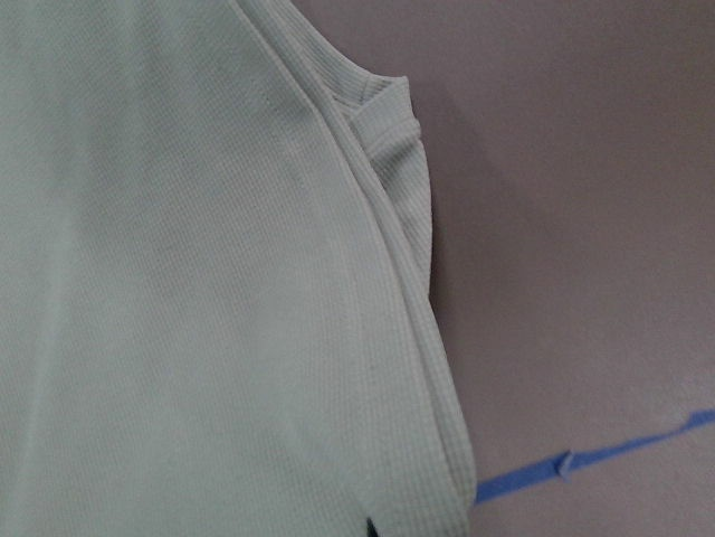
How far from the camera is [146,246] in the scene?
245 mm

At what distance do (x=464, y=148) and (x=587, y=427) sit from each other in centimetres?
13.3

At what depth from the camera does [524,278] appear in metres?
0.228

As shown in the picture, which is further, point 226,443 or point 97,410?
point 97,410

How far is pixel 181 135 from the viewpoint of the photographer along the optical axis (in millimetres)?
236

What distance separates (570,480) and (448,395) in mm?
115

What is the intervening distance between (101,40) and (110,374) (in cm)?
15.7

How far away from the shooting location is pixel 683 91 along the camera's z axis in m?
0.206

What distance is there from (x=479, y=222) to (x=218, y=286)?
0.403 feet

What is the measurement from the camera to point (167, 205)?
0.241 m

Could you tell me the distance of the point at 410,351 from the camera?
166 millimetres

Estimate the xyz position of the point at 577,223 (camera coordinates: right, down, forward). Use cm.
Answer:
(9.3, -1.9, 22.1)

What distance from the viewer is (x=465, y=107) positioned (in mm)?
221

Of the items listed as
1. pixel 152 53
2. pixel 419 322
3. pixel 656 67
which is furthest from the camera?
pixel 152 53

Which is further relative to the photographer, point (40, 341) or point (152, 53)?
point (40, 341)

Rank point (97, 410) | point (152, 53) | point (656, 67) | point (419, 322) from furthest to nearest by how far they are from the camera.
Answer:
point (97, 410)
point (152, 53)
point (656, 67)
point (419, 322)

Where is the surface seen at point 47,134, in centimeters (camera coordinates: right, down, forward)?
(-15.2, -6.4, 25.2)

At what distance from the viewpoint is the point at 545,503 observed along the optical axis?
0.762 feet

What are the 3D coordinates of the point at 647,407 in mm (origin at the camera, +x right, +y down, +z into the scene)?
(123, 60, 220)

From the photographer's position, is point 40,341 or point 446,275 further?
point 40,341

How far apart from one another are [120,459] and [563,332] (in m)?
0.217

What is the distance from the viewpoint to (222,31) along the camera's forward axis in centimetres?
22.2

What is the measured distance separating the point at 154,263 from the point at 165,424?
0.076 m
